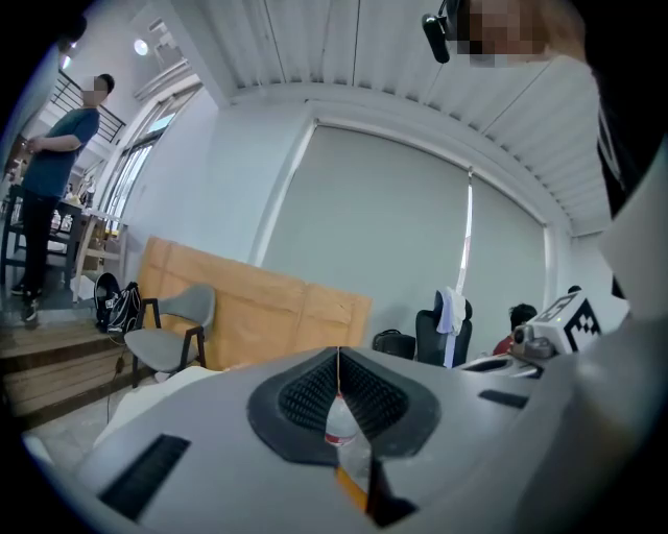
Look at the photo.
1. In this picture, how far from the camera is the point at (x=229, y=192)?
106.4 cm
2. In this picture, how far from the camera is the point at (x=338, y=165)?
128.7 cm
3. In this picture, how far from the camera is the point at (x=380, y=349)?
106.5 cm
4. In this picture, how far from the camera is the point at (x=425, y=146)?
127.1 cm
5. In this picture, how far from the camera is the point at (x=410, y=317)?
120.0 cm
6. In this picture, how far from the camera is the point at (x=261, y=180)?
107.2 cm
